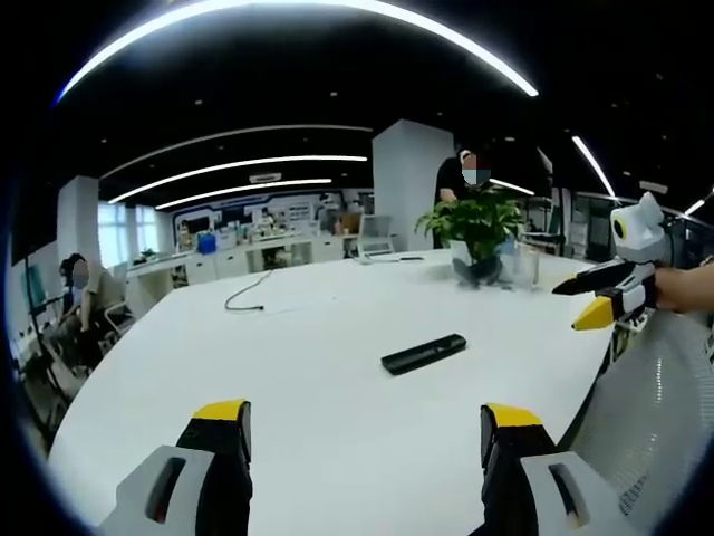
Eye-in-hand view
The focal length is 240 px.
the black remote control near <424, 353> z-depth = 1.1 ft
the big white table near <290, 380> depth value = 1.0 ft
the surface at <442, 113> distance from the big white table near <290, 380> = 11.9 ft
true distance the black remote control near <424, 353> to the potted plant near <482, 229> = 1.8 ft
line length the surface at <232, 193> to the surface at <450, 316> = 17.8 ft
